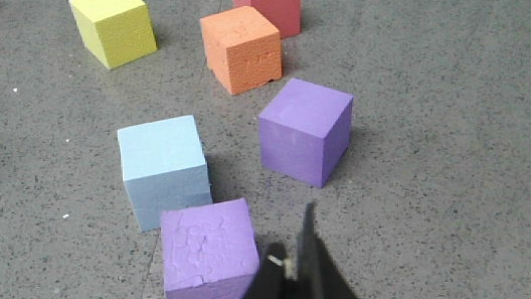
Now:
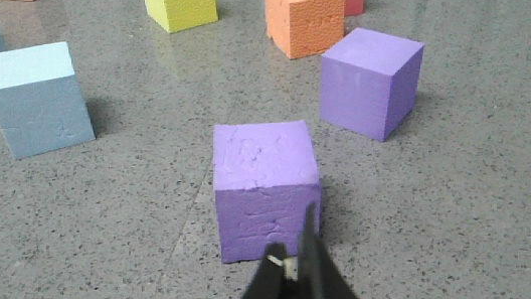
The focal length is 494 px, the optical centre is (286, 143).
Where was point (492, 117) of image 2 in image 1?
[418, 152]
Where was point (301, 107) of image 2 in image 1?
[244, 153]
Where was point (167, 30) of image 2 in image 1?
[107, 67]
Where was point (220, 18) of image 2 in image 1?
[160, 47]
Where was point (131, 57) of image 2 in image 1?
[73, 103]
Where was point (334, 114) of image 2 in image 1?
[275, 163]
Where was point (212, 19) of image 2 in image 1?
[152, 50]
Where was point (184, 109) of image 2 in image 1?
hidden
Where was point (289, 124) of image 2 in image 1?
[230, 204]
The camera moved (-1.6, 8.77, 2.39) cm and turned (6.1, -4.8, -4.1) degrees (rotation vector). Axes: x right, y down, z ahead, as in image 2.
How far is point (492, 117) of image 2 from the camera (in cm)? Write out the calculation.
Match in image 1: (418, 152)
Lens distortion: small
With the camera's turn undone = (418, 152) rotated by (-6.1, 4.8, 4.1) degrees = (462, 217)
Shift in y = 217 - 117 = 100 px
Pixels from centre = 217 - 143 = 74 px
Depth = (focal length · move down - pixels from centre · move ahead) / shift = (494 · 8.77 - 74 · 2.39) / 100 = (4332.38 - 176.86) / 100 = 4155.52 / 100 = 41.6 cm
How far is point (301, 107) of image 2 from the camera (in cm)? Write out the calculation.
Match in image 1: (244, 153)
Lens distortion: small
With the camera's turn undone = (244, 153) rotated by (-6.1, 4.8, 4.1) degrees = (283, 204)
Shift in y = 204 - 107 = 97 px
Pixels from centre = 204 - 143 = 61 px
Depth = (focal length · move down - pixels from centre · move ahead) / shift = (494 · 8.77 - 61 · 2.39) / 97 = (4332.38 - 145.79) / 97 = 4186.59 / 97 = 43.2 cm
